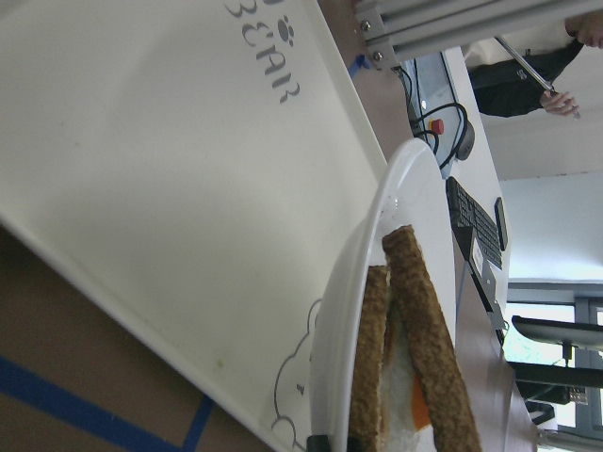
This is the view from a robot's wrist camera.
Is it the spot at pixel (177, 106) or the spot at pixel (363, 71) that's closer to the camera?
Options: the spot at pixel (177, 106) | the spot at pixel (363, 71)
the spot at pixel (177, 106)
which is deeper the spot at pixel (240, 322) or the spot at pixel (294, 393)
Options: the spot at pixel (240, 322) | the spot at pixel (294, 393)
the spot at pixel (294, 393)
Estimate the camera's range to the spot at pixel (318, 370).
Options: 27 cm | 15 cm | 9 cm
15 cm
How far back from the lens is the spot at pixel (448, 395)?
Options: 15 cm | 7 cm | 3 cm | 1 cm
15 cm
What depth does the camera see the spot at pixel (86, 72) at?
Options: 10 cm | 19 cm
19 cm
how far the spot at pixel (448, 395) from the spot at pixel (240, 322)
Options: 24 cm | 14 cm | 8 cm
14 cm
